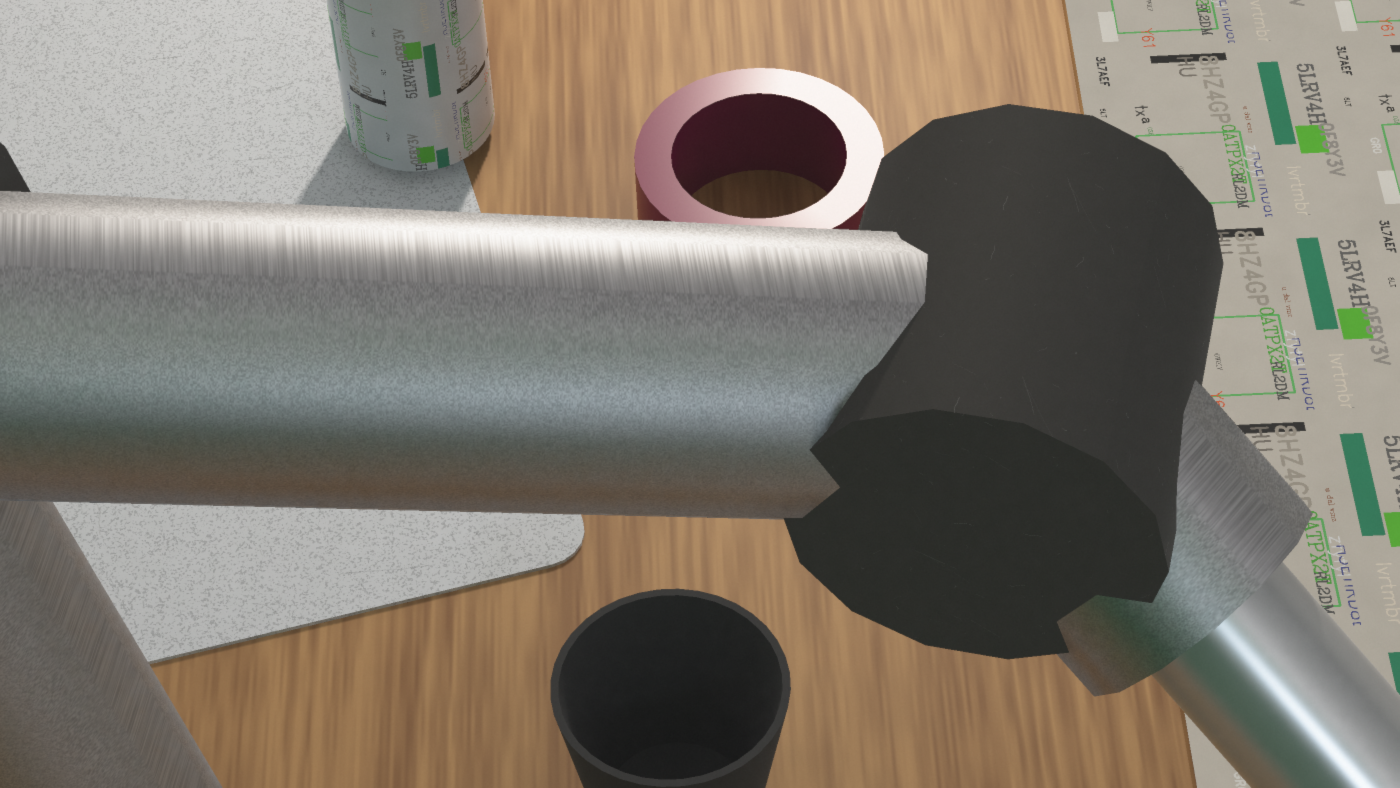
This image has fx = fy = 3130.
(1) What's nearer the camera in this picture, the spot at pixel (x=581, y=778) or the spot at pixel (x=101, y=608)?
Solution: spot at pixel (x=101, y=608)
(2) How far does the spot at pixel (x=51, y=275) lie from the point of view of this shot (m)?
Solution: 0.67
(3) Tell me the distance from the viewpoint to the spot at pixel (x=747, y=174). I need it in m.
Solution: 1.41
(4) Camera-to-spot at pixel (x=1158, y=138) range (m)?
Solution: 2.46
